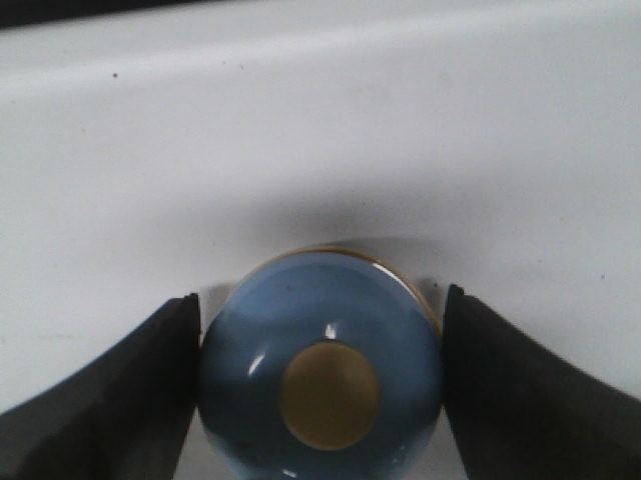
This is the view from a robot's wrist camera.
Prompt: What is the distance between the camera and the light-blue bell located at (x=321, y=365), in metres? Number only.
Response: 0.09

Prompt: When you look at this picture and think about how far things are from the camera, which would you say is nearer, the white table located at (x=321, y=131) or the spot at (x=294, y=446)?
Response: spot at (x=294, y=446)

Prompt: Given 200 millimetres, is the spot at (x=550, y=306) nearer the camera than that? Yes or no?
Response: yes

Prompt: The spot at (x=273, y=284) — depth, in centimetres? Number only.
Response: 10

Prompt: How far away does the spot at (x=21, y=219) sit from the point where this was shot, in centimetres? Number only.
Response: 13

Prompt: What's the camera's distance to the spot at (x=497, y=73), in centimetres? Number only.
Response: 14

